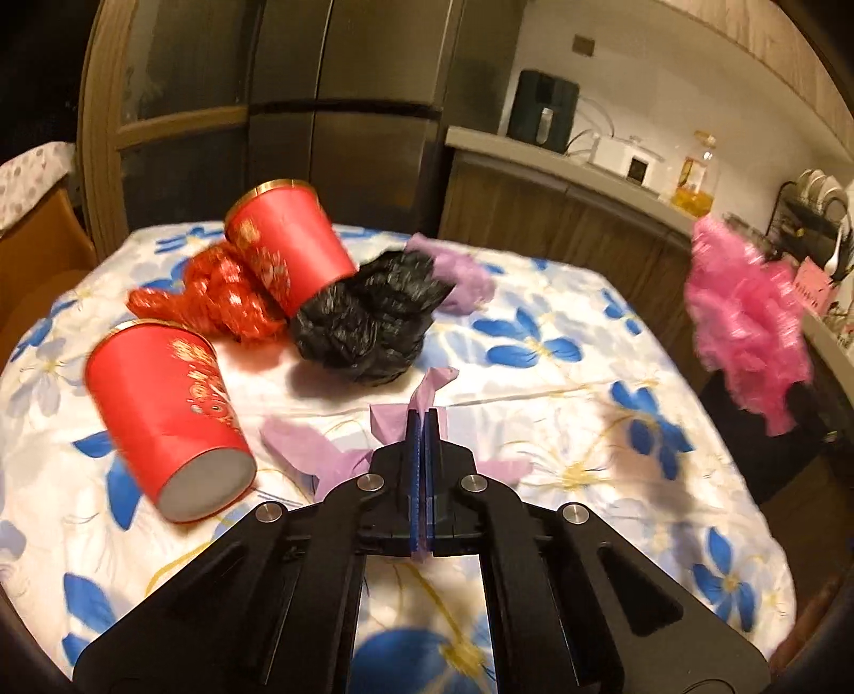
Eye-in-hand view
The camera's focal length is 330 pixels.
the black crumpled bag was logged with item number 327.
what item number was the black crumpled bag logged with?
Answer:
it was logged as item number 327.
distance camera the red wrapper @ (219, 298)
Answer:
The red wrapper @ (219, 298) sits about 17.2 cm away.
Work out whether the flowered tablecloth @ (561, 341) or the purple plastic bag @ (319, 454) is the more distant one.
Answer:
the flowered tablecloth
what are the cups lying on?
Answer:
they're on a table covered with a white cloth with blue flowers.
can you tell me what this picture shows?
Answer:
a black gripper is over a table with red paper cups and crumpled plastic bags in red, black, purple and pink around it, with a kitchen counter behind.
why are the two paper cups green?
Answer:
they aren't green, they're red with gold designs.
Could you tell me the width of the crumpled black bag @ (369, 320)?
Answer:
Around 8.0 cm across.
